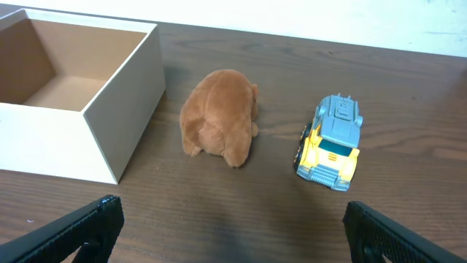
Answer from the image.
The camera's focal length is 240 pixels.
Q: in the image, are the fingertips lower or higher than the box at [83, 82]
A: Lower.
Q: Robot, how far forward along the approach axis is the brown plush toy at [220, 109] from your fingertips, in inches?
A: 6.2 in.
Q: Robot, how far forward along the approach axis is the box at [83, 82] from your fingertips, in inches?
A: 11.7 in.
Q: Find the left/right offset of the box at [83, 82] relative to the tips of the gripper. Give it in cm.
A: Left 23.6 cm.
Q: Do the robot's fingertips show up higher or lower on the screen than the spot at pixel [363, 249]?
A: Higher.
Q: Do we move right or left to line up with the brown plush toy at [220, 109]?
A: Left.
